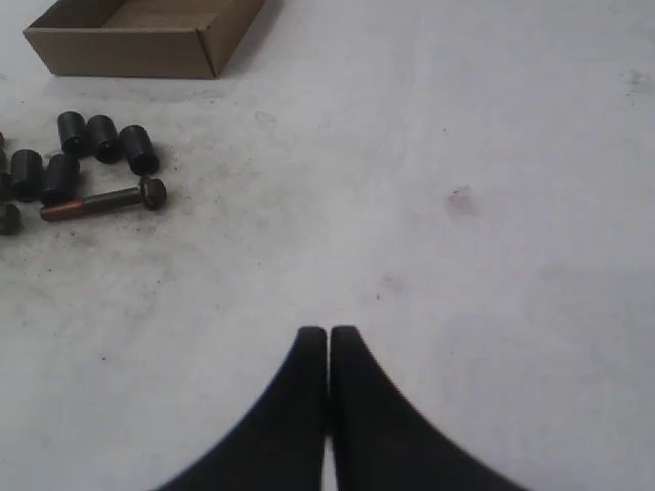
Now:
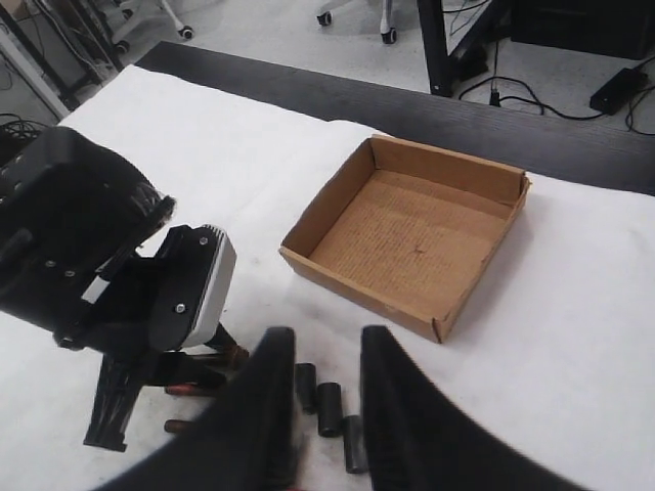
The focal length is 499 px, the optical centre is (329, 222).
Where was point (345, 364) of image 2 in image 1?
[119, 114]
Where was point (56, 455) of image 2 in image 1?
out of view
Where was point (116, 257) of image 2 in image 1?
moved
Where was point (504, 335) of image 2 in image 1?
[270, 60]
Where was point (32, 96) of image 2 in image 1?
out of view
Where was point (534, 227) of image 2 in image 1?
out of view
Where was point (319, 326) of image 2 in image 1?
[86, 101]
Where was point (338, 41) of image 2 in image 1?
hidden
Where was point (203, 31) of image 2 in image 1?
out of view
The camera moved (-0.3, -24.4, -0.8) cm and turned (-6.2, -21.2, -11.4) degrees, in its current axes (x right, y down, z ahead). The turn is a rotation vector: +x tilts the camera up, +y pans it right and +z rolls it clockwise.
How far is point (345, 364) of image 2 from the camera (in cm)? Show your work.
Same point in image 1: (119, 114)
Lens distortion: small
With the camera's turn undone = (119, 114) rotated by (6.2, 21.2, 11.4) degrees = (340, 45)
Disparity in y = 45 - 364 = -319 px
Pixels from centre = 45 - 222 = -177 px
Depth = (focal length * move down - pixels from centre * move ahead) / disparity = (499 * (-24.4) - (-177) * (-0.8)) / (-319) = (-12175.6 - 141.6) / (-319) = -12317.2 / (-319) = 38.6 cm
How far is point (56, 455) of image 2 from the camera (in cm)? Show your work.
Same point in image 1: out of view, so can't triangulate
Depth by eye: about 41.2 cm
